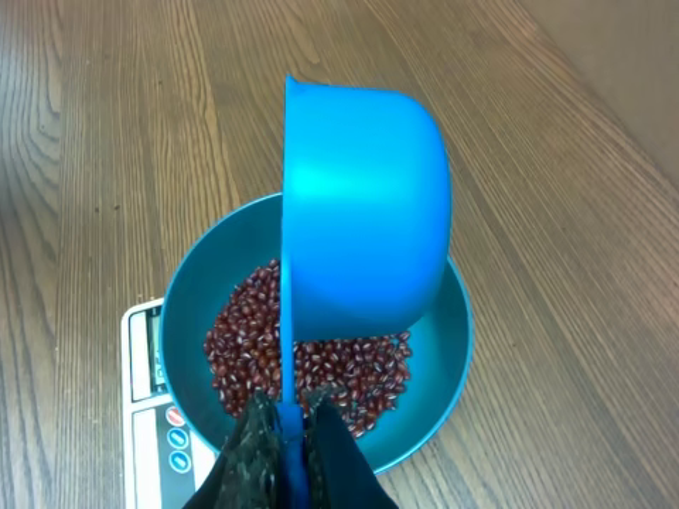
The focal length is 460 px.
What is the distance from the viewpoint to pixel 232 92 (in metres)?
0.479

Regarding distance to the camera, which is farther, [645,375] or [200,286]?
[645,375]

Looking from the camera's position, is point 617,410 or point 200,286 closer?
point 200,286

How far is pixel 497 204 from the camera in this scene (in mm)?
412

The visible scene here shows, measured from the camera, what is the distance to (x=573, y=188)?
0.422 metres

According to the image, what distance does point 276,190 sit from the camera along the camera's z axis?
0.415 meters

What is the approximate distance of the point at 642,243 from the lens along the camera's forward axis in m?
0.394

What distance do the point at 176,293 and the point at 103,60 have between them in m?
0.396

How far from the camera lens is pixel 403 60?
506 millimetres

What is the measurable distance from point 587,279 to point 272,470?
0.374 m

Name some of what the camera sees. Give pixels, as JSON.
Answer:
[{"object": "blue scoop", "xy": [367, 205]}]

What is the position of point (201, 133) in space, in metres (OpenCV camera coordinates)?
(-0.139, -0.121, 0.450)

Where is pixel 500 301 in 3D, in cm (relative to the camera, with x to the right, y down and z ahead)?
(12.3, 3.7, 36.5)

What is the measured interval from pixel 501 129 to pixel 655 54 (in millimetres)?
136

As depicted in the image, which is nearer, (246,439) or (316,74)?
(246,439)

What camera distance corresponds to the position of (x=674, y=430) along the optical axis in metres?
0.322

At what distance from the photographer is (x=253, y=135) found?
0.450 meters

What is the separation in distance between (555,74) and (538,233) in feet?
0.680
